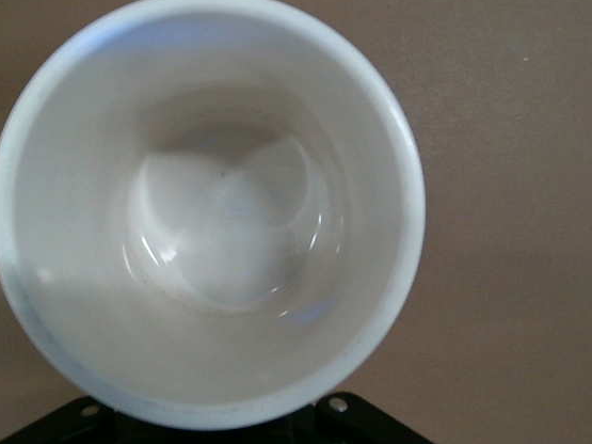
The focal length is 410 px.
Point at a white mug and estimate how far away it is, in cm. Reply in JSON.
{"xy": [206, 186], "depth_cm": 16.6}
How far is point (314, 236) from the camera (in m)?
0.166
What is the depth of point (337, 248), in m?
0.154
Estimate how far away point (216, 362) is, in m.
0.114
